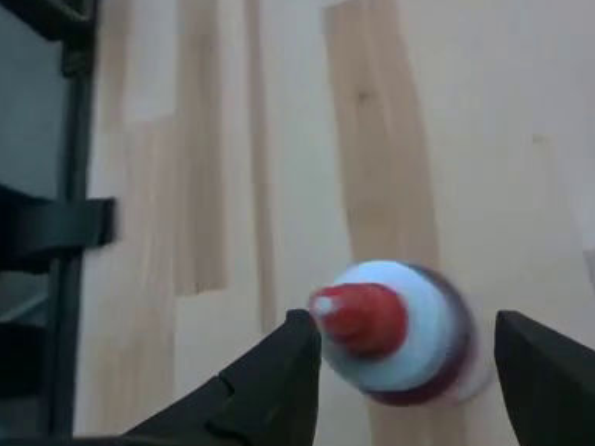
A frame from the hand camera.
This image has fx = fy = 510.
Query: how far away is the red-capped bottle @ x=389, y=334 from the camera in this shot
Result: 115 mm
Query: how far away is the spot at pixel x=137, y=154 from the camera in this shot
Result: 277 mm
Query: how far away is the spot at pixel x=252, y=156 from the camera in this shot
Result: 248 mm
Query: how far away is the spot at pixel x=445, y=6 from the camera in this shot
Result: 230 mm
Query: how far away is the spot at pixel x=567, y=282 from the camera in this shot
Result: 172 mm
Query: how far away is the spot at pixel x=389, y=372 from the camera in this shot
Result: 118 mm
